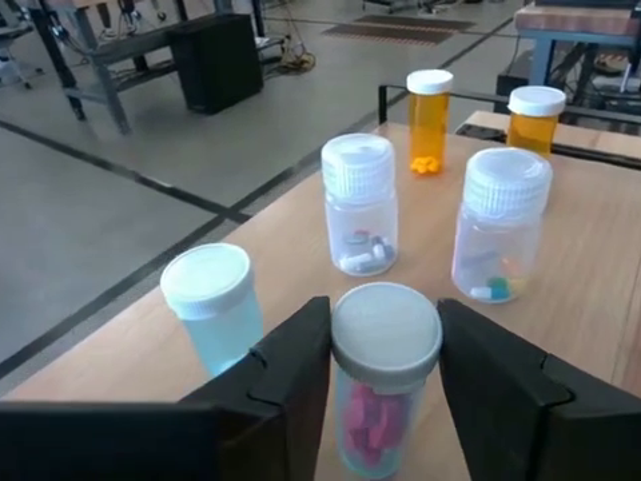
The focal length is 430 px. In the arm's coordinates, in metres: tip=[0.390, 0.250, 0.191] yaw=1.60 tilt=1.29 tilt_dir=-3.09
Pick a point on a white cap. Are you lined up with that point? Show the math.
White cap: pixel (385, 319)
Spot straight below the gripper: (391, 319)
Gap right in the image ≈ -0.001 m
Gap up in the image ≈ -0.006 m
Image right, in the arm's axes = (cos(yaw), sin(yaw)) = (cos(1.60), sin(1.60)) = (-0.029, 1.000)
Image up, in the arm's axes = (-sin(yaw), cos(yaw)) = (-1.000, -0.029)
Move = gap right * image right + gap up * image up = -0.001 * (-0.029, 1.000) + (-0.006) * (-1.000, -0.029) = (0.006, -0.001) m
New position = tip + move = (0.390, 0.250) + (0.006, -0.001) = (0.396, 0.249) m
Distance to move = sqrt(0.006^2 + (-0.001)^2) = 0.006 m
Lined up (within 0.02 m)? 0.006 < 0.02, so yes
